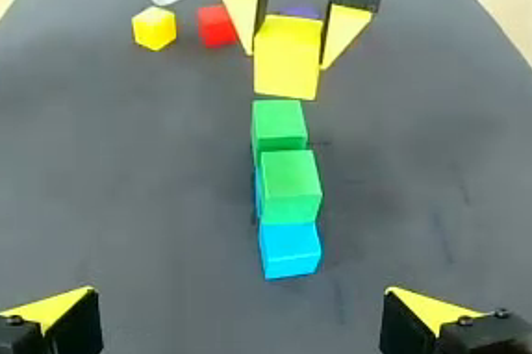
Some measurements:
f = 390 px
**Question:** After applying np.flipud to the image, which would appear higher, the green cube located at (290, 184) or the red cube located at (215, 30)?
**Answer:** The green cube

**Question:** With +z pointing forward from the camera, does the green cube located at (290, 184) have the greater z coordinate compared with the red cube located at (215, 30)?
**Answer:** No

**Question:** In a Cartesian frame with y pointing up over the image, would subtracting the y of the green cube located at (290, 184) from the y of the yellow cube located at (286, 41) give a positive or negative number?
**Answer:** Positive

